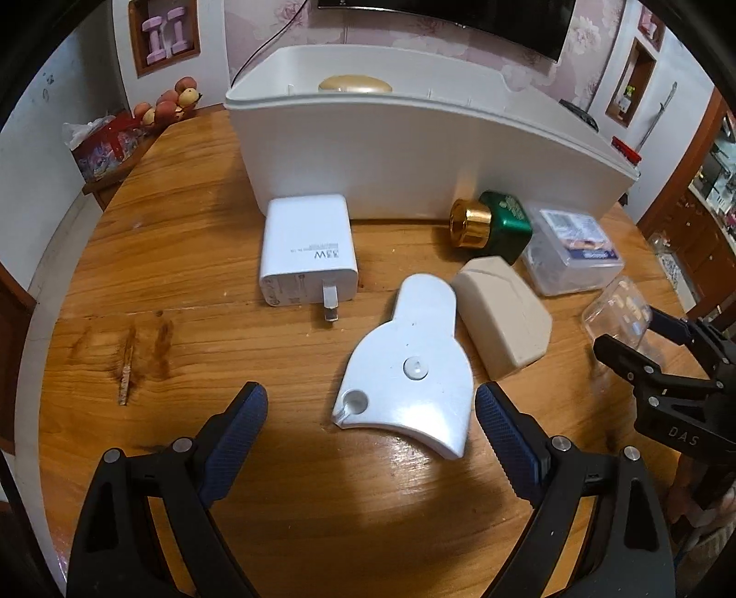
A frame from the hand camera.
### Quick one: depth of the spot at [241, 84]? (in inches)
4.3 in.

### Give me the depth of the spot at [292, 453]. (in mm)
104 mm.

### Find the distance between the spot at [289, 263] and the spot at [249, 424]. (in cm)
6.9 cm.

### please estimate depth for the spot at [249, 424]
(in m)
0.091 m.

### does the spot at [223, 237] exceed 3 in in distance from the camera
Yes.

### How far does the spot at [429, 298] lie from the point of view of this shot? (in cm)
13.0 cm.

